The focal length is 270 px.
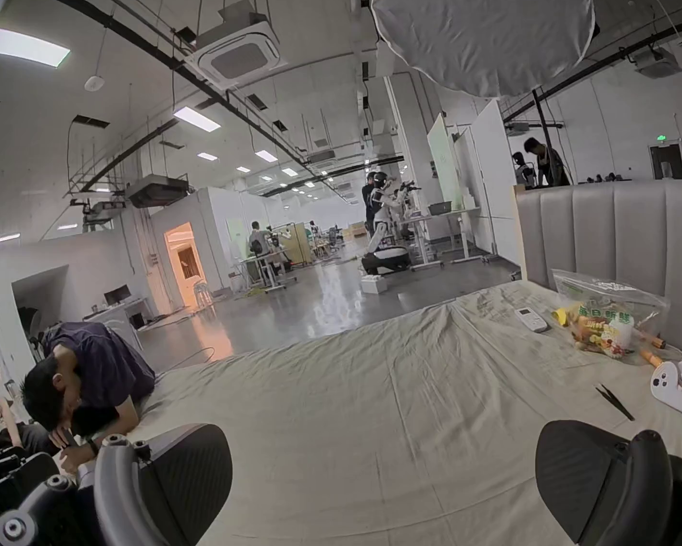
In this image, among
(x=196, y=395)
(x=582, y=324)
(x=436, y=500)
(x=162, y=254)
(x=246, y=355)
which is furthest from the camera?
(x=162, y=254)

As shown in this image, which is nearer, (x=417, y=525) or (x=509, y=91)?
(x=417, y=525)

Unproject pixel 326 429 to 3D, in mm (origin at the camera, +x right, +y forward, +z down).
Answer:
(-39, 498, 315)

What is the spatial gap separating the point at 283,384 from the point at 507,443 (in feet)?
1.97

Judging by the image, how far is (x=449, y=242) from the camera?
517.7 centimetres

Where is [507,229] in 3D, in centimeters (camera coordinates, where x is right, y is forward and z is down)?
(182.1, 263.3, -51.7)

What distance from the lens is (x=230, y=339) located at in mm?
3282

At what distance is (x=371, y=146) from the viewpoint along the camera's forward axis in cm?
705.1

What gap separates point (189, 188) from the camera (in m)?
6.89

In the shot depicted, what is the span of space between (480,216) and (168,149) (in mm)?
7587

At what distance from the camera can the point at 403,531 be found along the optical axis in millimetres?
236

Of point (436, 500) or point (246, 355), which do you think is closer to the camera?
point (436, 500)

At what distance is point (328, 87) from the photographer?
20.020 ft

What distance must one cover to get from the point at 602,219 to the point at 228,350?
330.5 cm

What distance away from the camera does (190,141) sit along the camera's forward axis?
20.581 ft

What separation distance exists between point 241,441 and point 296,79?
7.33 m

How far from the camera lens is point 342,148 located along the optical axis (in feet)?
24.29

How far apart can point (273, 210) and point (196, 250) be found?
239.4cm

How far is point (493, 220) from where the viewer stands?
117.17 inches

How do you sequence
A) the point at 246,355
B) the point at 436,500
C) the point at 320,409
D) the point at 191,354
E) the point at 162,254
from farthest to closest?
the point at 162,254
the point at 191,354
the point at 246,355
the point at 320,409
the point at 436,500

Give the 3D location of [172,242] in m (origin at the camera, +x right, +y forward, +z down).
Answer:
(-4.891, 6.997, -0.931)

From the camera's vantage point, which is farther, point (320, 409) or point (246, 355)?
point (246, 355)

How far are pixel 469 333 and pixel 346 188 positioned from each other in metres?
6.92
